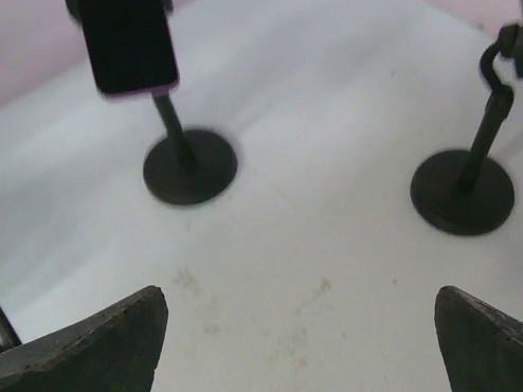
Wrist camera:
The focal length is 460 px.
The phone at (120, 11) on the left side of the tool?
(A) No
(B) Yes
B
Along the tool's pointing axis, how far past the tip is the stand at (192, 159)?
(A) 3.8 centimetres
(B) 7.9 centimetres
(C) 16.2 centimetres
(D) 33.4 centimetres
D
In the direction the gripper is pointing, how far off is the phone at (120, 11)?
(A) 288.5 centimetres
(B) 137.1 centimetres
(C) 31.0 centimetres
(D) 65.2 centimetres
C
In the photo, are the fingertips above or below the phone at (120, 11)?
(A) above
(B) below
B
